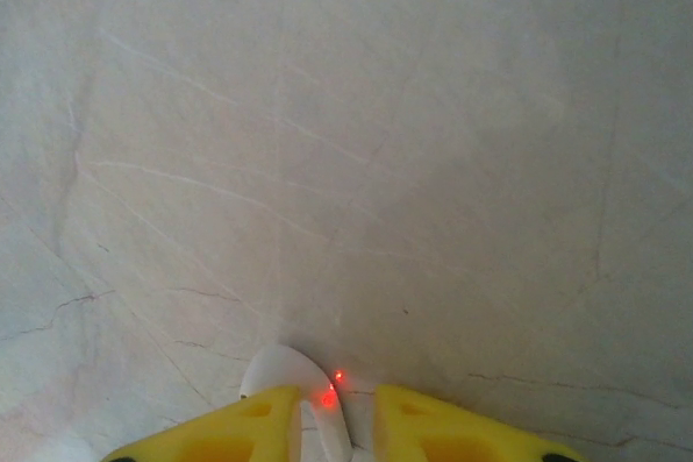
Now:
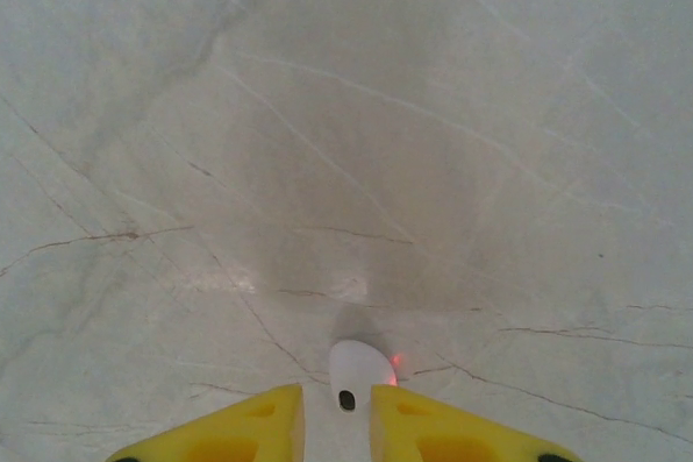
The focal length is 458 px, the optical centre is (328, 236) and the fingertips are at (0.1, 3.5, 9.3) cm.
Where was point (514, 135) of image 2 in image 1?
[266, 191]
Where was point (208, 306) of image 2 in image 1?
[144, 352]
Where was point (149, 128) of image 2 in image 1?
[72, 222]
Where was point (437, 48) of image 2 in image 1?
[182, 128]
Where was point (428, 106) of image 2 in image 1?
[198, 178]
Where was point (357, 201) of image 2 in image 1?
[190, 265]
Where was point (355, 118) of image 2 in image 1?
[161, 196]
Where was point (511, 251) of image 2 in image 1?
[317, 307]
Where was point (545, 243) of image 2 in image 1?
[344, 297]
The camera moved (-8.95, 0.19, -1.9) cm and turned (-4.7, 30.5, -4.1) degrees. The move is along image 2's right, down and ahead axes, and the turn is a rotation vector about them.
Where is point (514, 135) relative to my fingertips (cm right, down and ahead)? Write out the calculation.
Match in image 1: (266, 191)
Lens distortion: small
With the camera's turn undone = (266, 191) rotated by (4.7, -30.5, 4.1) degrees = (-29, 119)
Disparity in x = -29 - 514 = -543 px
Pixels from centre = -29 - 328 = -357 px
Depth = (focal length · move right - pixels from centre · move ahead) / disparity = (458 · (-8.95) - (-357) · (-1.9)) / (-543) = (-4099.1 - 678.3) / (-543) = -4777.4 / (-543) = 8.8 cm
Right of the camera = (x - centre x) · depth / focal length = (514 - 328) · 8.8 / 458 = 3.6 cm
Down from the camera = (y - centre y) · depth / focal length = (135 - 236) · 8.8 / 458 = -1.9 cm
From the fingertips = (right, down, depth) - fingertips = (3.6, -1.9, 8.8) - (0.1, 3.5, 9.3) = (3.5, -5.4, -0.5) cm
Between the fingers? no
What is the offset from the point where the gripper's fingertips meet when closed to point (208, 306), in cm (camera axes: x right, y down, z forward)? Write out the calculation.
Match in image 1: (144, 352)
Lens distortion: small
With the camera's turn undone = (144, 352) rotated by (4.7, -30.5, 4.1) degrees = (-269, 329)
Disparity in x = -269 - 208 = -477 px
Pixels from centre = -269 - 328 = -597 px
Depth = (focal length · move right - pixels from centre · move ahead) / disparity = (458 · (-8.95) - (-597) · (-1.9)) / (-477) = (-4099.1 - 1134.3) / (-477) = -5233.4 / (-477) = 11.0 cm
Right of the camera = (x - centre x) · depth / focal length = (208 - 328) · 11.0 / 458 = -2.9 cm
Down from the camera = (y - centre y) · depth / focal length = (306 - 236) · 11.0 / 458 = 1.7 cm
From the fingertips = (right, down, depth) - fingertips = (-2.9, 1.7, 11.0) - (0.1, 3.5, 9.3) = (-3.0, -1.8, 1.7) cm
Between the fingers? no
